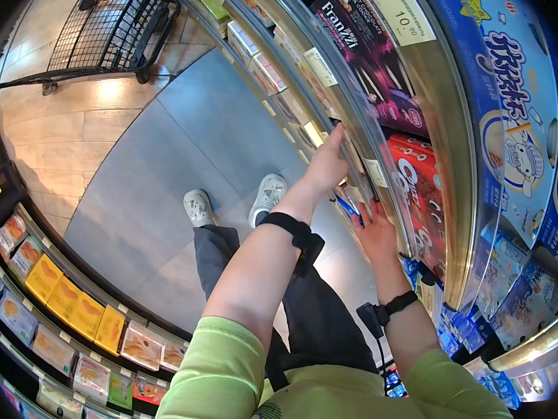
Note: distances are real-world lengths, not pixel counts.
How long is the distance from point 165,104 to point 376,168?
841mm

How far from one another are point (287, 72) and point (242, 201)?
0.67 meters

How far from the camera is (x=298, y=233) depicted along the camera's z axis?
0.898 feet

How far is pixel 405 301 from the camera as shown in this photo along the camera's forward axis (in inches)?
12.18

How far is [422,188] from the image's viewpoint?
258 mm

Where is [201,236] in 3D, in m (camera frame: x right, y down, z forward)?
(-0.303, 0.105, 0.798)

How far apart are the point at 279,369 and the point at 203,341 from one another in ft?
0.83

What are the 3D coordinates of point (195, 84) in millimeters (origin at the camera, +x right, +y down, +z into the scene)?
(-345, -514, 727)

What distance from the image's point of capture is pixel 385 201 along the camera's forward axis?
41.8 centimetres

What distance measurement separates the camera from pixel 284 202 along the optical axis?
294mm

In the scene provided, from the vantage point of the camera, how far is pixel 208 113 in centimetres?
79.5

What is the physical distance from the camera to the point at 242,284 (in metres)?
0.21

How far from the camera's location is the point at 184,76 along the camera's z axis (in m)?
0.70

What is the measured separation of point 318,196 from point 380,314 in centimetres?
23.2

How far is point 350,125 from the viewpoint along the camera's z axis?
1.100 feet

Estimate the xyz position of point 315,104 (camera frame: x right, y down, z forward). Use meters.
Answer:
(0.084, -0.239, 0.445)
